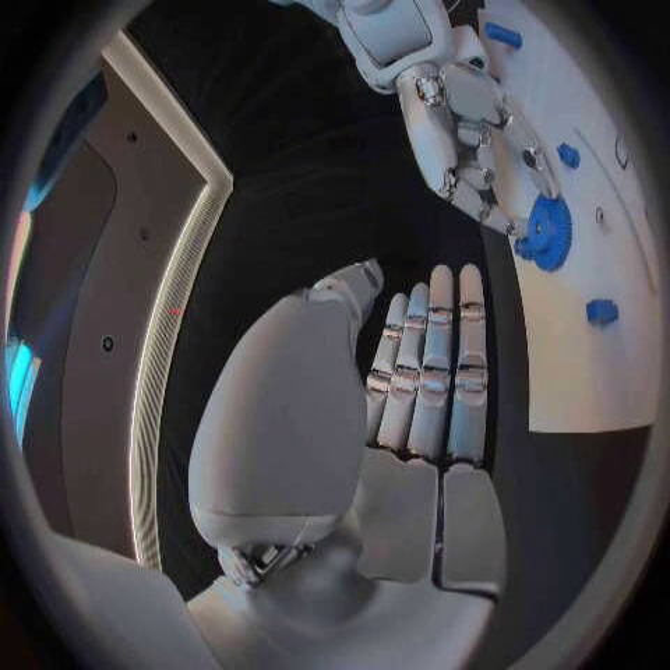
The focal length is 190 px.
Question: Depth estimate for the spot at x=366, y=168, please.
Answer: 32.0 inches

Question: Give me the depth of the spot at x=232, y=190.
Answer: 57.2 inches

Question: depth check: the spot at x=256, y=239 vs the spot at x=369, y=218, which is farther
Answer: The spot at x=256, y=239

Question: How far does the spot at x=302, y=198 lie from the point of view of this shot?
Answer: 37.1 inches

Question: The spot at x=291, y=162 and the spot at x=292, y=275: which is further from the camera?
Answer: The spot at x=291, y=162

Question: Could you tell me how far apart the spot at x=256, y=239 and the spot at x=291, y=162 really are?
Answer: 22.0 inches

